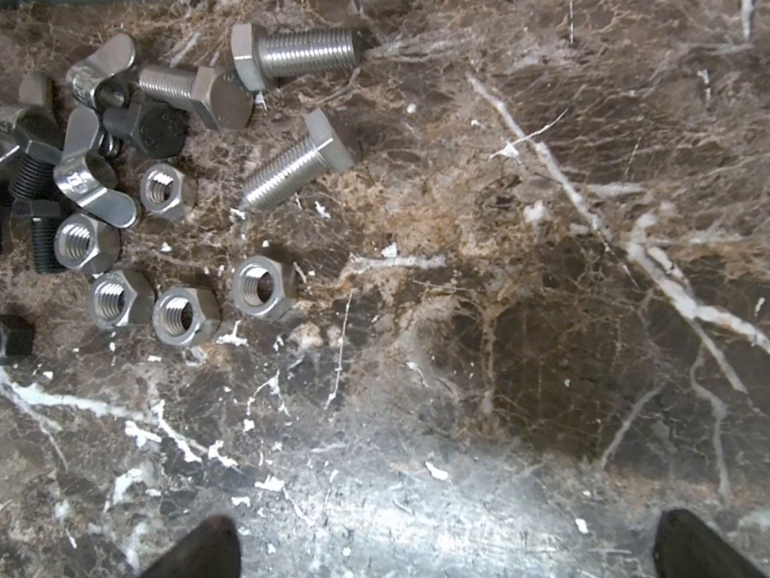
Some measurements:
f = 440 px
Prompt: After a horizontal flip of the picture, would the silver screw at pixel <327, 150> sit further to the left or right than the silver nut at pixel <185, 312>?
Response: Left.

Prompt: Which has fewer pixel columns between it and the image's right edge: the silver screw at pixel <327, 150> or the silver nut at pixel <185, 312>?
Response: The silver screw.

